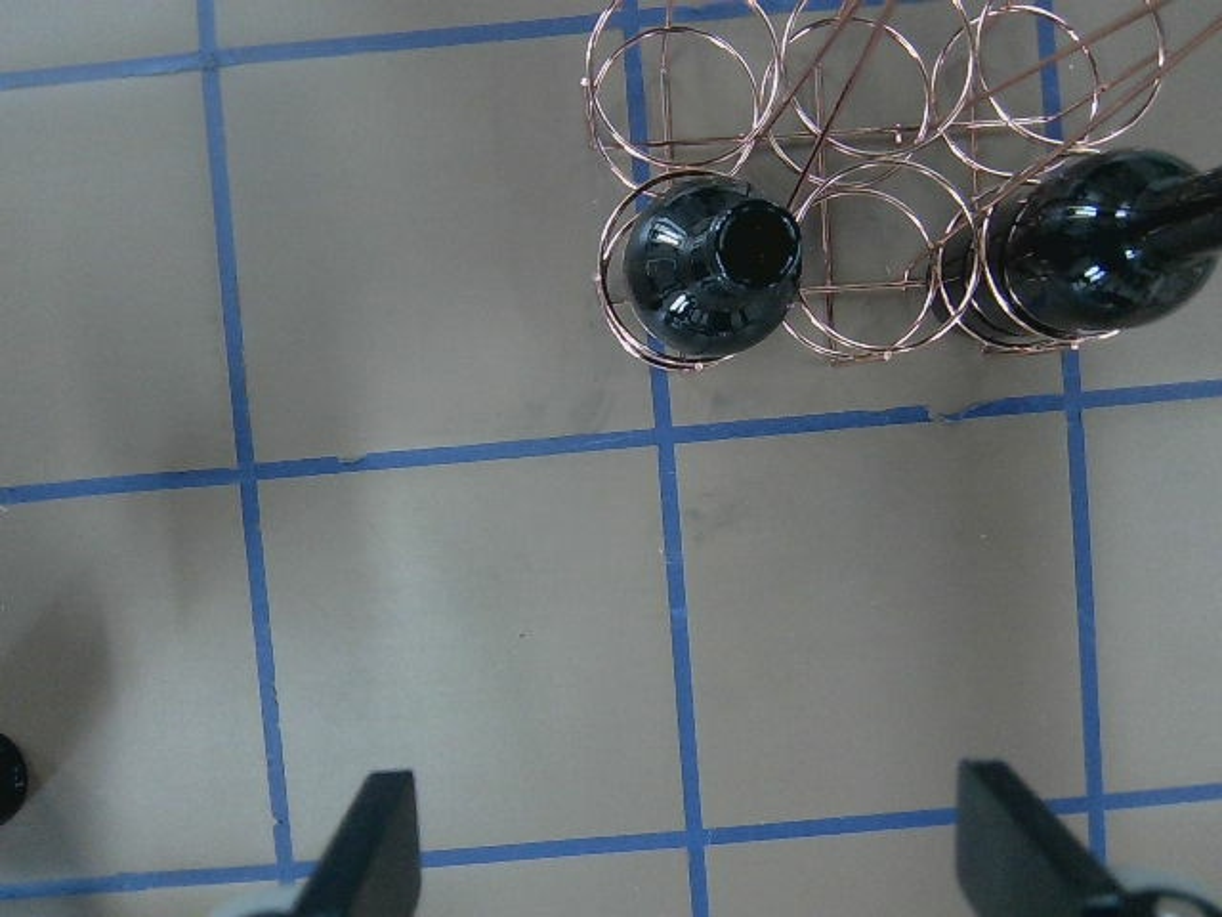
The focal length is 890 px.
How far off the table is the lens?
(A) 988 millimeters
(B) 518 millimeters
B
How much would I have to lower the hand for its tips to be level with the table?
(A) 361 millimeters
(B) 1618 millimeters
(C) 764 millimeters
A
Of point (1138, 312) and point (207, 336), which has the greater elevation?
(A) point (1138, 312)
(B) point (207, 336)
A
